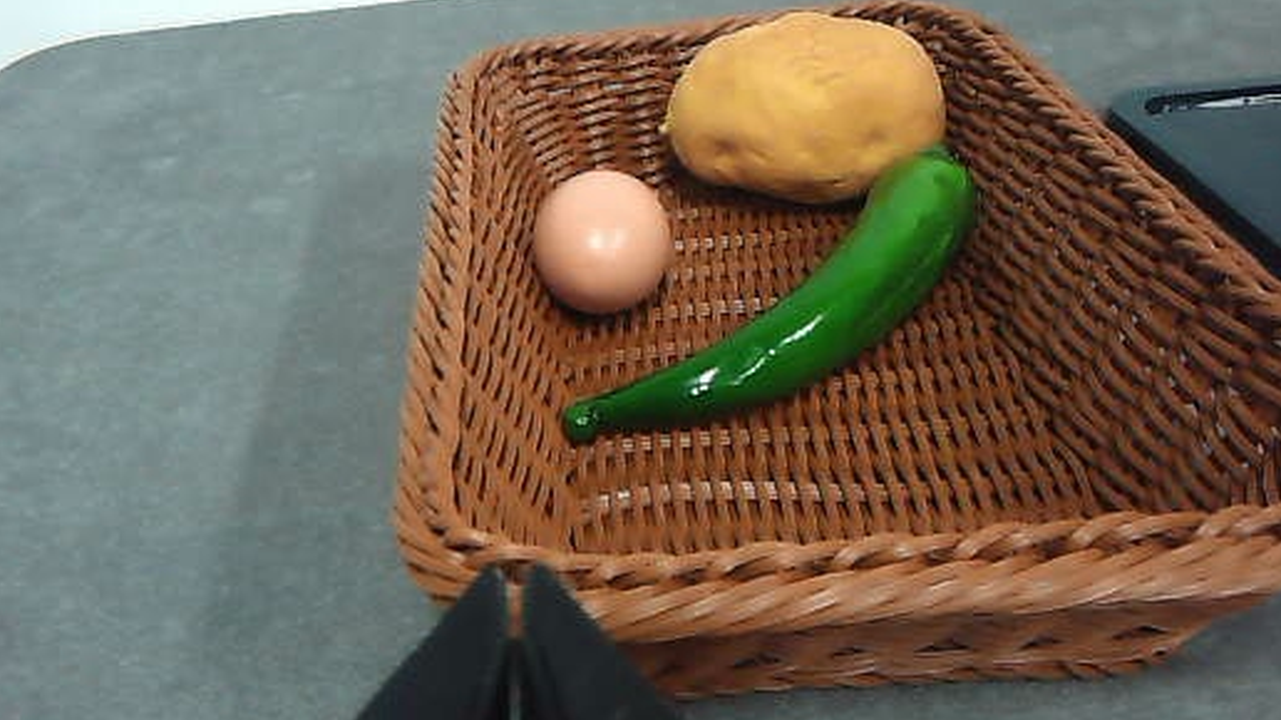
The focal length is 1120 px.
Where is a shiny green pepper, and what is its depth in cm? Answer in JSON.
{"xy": [889, 259], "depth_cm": 32.7}
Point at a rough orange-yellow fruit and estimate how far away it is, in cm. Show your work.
Location: (790, 105)
Opposite edges: (676, 88), (941, 126)
Apparent size = sqrt((941 - 676)^2 + (126 - 88)^2) = 268 px
Real size: about 8.9 cm
Distance from the camera = focal length * real size / apparent size = 1120 * 8.9 / 268 = 37.2 cm
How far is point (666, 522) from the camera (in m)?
0.283
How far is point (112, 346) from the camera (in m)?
0.399
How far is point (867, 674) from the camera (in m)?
0.242
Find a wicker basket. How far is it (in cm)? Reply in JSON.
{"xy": [1038, 487], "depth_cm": 28.1}
